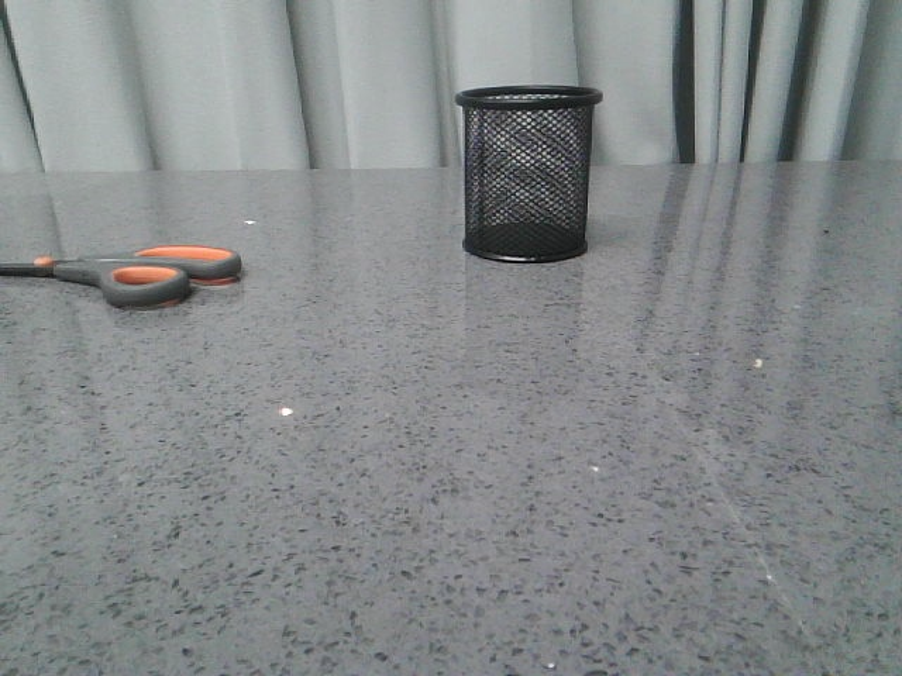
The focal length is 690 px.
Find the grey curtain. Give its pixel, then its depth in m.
(175, 83), 0.715 m
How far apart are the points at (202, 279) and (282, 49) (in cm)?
36.6
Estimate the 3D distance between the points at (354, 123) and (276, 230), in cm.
13.6
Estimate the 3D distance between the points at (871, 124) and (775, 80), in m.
0.142
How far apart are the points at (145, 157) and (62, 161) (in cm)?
8.0
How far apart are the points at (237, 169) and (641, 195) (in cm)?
43.5
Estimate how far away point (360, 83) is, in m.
0.672
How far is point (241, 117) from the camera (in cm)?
68.3
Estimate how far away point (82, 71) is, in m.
0.663
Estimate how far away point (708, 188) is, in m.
0.727
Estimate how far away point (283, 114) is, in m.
0.683
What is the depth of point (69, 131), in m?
0.683
